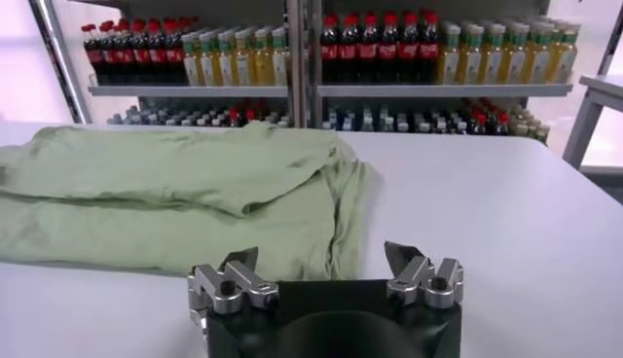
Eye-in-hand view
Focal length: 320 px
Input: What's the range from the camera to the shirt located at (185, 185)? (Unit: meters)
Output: Approx. 0.381m
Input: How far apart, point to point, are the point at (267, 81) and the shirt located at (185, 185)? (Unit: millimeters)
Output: Approx. 961mm
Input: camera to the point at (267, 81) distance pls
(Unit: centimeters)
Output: Approx. 125.5cm
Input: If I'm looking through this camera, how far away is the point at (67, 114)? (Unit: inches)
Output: Approx. 86.0in
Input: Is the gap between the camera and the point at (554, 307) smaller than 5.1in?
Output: Nope
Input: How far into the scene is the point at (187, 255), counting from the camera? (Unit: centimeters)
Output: Approx. 27.8cm
